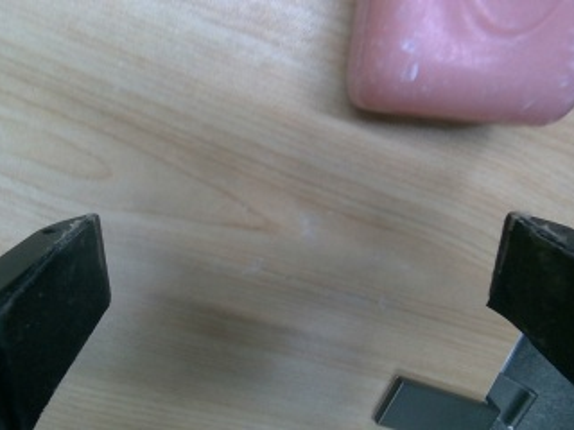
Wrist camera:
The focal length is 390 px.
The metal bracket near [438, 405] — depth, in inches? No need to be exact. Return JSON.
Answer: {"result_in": 6}
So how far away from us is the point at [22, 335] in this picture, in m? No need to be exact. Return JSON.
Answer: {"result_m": 0.06}
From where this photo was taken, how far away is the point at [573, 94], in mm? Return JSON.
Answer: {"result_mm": 89}
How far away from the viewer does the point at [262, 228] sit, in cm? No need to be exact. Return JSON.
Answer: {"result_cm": 12}
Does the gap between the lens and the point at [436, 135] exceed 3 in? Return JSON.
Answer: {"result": true}
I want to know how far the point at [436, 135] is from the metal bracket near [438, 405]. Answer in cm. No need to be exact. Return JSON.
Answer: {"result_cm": 10}
